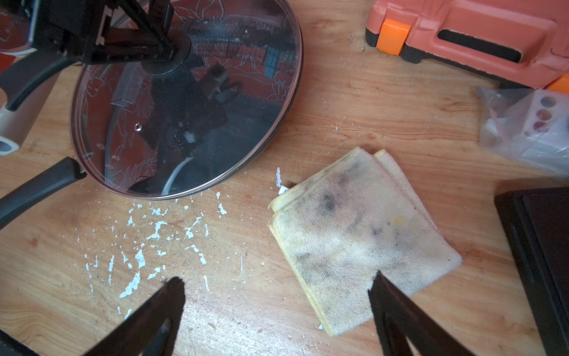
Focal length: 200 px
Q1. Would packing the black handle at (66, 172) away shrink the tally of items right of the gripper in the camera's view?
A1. no

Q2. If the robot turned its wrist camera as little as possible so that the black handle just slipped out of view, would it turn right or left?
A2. right

